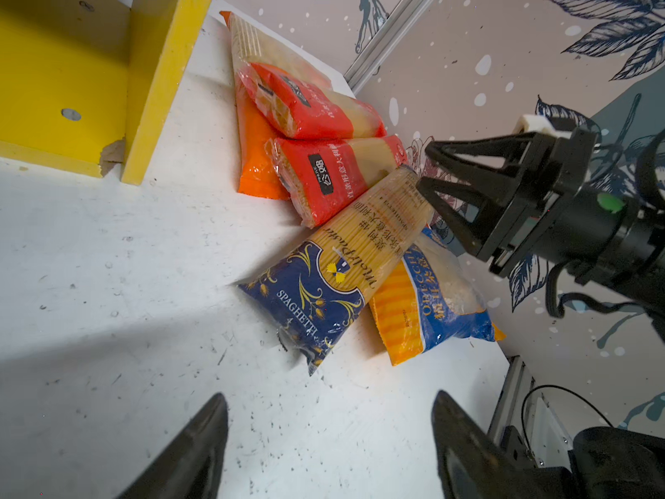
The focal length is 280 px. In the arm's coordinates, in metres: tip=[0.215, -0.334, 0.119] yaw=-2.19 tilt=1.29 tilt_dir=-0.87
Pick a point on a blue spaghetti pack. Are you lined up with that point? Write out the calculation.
Blue spaghetti pack: pixel (332, 267)
Going straight down, the gripper lands at: (197, 451)
Gap right in the picture ≈ 0.060 m
Gap up in the picture ≈ 0.120 m
Picture right, in the arm's axes = (cos(yaw), sin(yaw)) = (cos(-2.19), sin(-2.19)) = (-0.580, -0.814)
Picture up, in the arm's axes = (-sin(yaw), cos(yaw)) = (0.814, -0.580)
Move = gap right × picture right + gap up × picture up = 0.060 × (-0.580, -0.814) + 0.120 × (0.814, -0.580) = (0.063, -0.118) m
Target = tip + move = (0.215, -0.334) + (0.063, -0.118) = (0.278, -0.452) m
Distance to move = √(0.063² + (-0.118)²) = 0.134 m
Lined up (within 0.02 m)? 0.134 ≥ 0.02, so no
